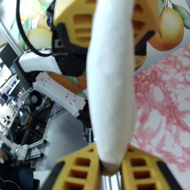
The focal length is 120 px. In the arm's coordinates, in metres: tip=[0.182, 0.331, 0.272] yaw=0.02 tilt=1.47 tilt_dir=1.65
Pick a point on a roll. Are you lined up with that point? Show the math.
Roll: at (111, 83)
Where the gripper would land if lowered vertically: (167, 182)
Offset right in the picture ≈ 0.032 m (as if seen from straight overhead; perspective puts the point's pixel left of the landing spot)
Offset up in the picture ≈ -0.004 m
Picture right, in the arm's axes = (cos(yaw), sin(yaw)) = (cos(0.02), sin(0.02)) = (1.000, 0.020)
Picture up, in the arm's axes = (-sin(yaw), cos(yaw)) = (-0.020, 1.000)
Move = offset right × picture right + offset up × picture up = 0.032 × (1.000, 0.020) + (-0.004) × (-0.020, 1.000) = (0.032, -0.003) m
Goal = tip + move = (0.182, 0.331) + (0.032, -0.003) = (0.214, 0.328) m
Distance to move = √(0.032² + (-0.003)²) = 0.032 m
Lined up (within 0.02 m)? 0.032 ≥ 0.02, so no
